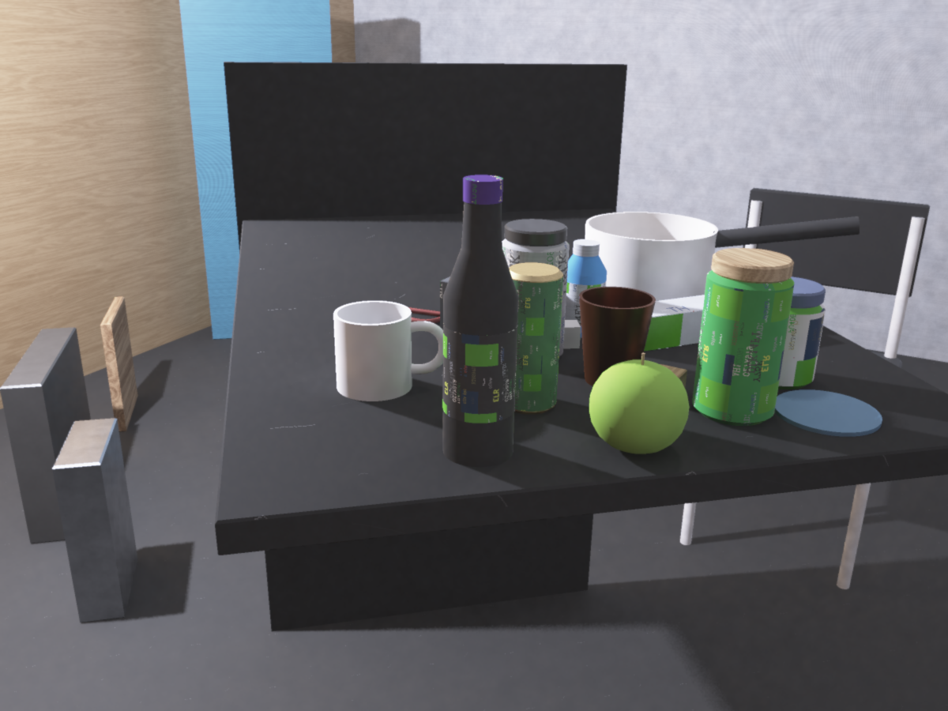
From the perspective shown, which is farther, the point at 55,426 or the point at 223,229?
the point at 223,229

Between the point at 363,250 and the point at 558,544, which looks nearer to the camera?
the point at 363,250

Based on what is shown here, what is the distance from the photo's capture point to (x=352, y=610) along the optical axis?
6.268 feet

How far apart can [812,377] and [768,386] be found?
4.97 inches

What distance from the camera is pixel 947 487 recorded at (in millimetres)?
2523

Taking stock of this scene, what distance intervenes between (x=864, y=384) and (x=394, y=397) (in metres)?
0.481

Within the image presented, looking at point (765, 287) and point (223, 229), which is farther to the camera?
point (223, 229)

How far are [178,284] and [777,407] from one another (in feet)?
10.179

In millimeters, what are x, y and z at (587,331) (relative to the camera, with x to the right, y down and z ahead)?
(112, -24, 853)

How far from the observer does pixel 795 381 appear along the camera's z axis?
2.837 ft

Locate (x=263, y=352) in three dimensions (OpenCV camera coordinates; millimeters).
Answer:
(-230, -3, 947)

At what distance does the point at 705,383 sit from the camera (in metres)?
0.794

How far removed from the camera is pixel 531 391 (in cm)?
79.6

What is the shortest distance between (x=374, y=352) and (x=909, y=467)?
48.9 cm

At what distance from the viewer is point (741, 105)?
11.552ft

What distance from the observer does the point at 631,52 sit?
3.659 metres

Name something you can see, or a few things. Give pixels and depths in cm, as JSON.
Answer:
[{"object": "pot", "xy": [684, 257], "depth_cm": 107.1}, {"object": "cup", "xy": [613, 327], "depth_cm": 83.2}]

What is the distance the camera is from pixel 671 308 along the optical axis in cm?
98.5
